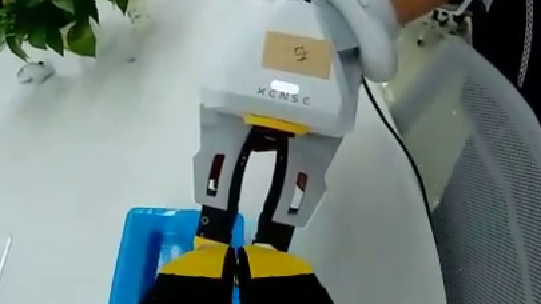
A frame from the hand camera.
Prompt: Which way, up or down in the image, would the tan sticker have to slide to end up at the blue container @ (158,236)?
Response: down

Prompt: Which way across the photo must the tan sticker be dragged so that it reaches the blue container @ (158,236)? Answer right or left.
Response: left

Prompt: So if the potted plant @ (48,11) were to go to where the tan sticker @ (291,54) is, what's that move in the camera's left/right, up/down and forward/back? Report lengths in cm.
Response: 35.0cm right / 16.5cm down / 29.3cm back

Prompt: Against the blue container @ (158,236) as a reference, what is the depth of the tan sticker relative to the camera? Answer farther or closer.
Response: closer

